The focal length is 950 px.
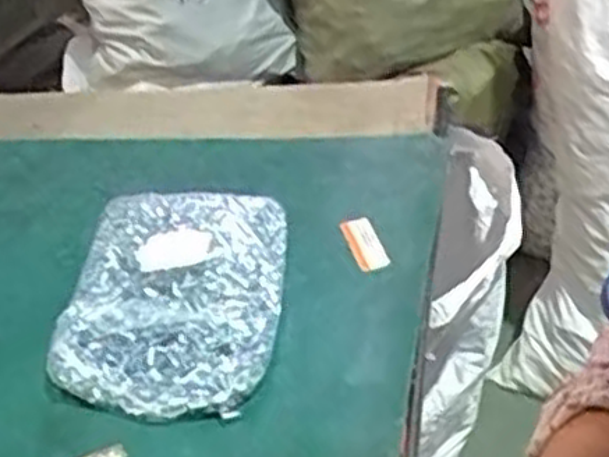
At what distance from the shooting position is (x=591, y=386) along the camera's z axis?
40.5 cm

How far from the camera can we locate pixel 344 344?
689 millimetres

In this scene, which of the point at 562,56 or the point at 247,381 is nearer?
the point at 247,381

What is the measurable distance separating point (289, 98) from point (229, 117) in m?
0.070

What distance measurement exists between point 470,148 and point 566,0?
1.048 feet

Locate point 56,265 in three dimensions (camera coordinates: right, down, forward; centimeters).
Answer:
(-21.7, 3.3, 85.1)

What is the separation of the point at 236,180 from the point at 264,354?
0.285 m

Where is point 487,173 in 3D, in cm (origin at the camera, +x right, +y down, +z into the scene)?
(18.3, -5.5, 94.5)

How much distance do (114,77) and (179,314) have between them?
123.7 cm

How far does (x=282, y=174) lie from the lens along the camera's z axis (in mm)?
917

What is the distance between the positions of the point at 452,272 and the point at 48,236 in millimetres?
378

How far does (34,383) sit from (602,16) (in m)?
0.801

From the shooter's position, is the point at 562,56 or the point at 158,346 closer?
the point at 158,346

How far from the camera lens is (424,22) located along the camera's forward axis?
149.2 cm

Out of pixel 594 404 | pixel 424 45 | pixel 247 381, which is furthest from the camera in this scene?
pixel 424 45

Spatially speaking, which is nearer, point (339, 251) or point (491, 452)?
point (339, 251)

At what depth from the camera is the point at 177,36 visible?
5.466 ft

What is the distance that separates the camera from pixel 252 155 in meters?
0.963

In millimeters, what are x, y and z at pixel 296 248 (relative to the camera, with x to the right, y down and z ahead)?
(-7, 17, 800)

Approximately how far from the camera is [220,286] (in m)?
0.697

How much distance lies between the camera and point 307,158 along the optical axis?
3.083 feet

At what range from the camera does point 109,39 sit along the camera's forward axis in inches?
70.14

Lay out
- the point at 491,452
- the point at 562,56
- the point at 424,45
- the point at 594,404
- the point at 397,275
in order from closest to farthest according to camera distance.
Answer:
the point at 594,404, the point at 397,275, the point at 562,56, the point at 424,45, the point at 491,452
